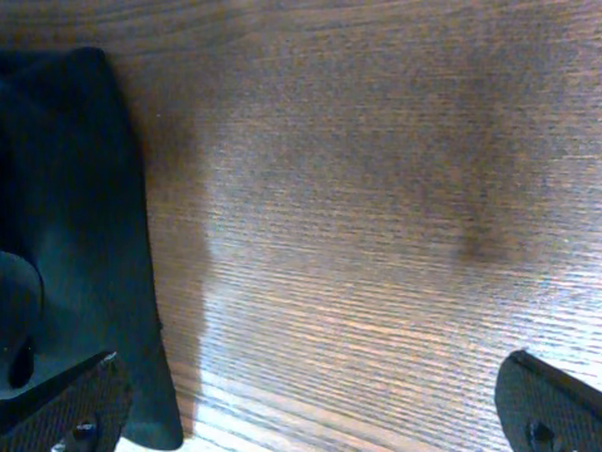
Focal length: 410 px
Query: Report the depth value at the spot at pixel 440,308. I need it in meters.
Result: It's about 0.130 m away.
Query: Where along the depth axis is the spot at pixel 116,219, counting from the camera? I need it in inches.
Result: Around 6.5 in.
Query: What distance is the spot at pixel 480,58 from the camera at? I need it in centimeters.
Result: Close to 11.3 cm.
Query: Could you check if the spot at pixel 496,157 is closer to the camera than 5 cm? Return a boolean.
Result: False
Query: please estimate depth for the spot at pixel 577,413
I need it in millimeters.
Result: About 67 mm.
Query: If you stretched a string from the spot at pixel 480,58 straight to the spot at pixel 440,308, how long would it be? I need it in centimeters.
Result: About 7.6 cm apart.
